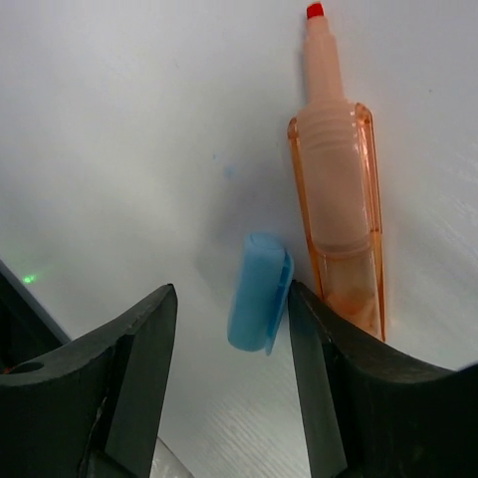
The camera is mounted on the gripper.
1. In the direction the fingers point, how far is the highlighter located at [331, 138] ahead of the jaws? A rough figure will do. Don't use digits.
twenty millimetres
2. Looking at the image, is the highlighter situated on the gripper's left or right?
right
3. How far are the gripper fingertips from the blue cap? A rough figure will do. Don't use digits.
twelve millimetres
